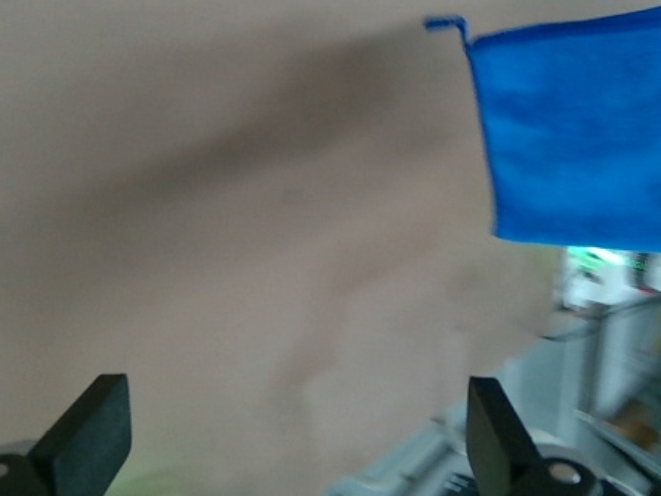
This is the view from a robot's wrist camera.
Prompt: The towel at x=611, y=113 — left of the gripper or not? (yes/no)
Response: no

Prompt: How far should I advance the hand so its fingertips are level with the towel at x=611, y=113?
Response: approximately 254 millimeters

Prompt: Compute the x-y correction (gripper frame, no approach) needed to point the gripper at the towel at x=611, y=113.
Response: right: 208 millimeters and up: 98 millimeters

